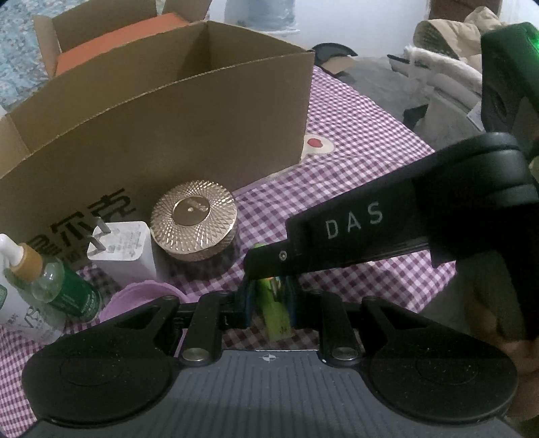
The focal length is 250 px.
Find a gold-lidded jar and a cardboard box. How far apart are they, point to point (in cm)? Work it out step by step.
Gold-lidded jar: pixel (193, 223), depth ≈ 14.5 cm
Cardboard box: pixel (189, 124), depth ≈ 14.3 cm
Difference across the image ≈ 6.2 cm
Depth difference = 14.5 - 14.3 = 0.2 cm
Total distance = √(difference across the image² + depth difference²) = √(6.2² + 0.2²) = 6.2 cm
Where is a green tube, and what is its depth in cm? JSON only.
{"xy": [275, 313], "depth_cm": 14.1}
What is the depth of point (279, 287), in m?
0.142
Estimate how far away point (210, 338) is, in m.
0.069
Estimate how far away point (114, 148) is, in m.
0.123
